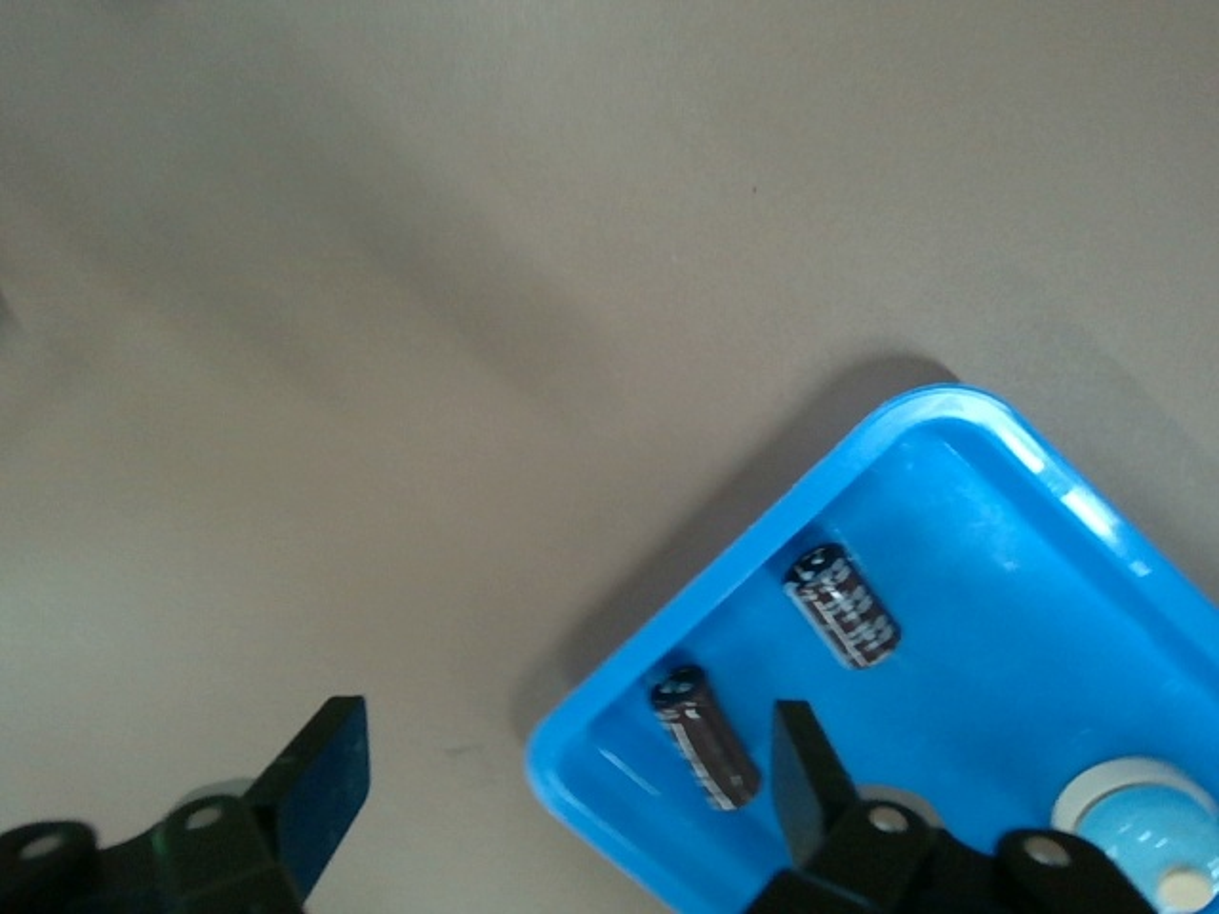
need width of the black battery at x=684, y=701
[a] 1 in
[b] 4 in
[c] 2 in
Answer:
a
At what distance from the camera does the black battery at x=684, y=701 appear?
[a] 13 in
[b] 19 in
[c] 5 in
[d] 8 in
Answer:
a
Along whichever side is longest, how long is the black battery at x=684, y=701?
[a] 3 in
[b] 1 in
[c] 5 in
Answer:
a
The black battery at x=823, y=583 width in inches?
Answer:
1 in
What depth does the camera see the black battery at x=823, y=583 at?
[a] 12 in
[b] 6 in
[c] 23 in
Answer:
a
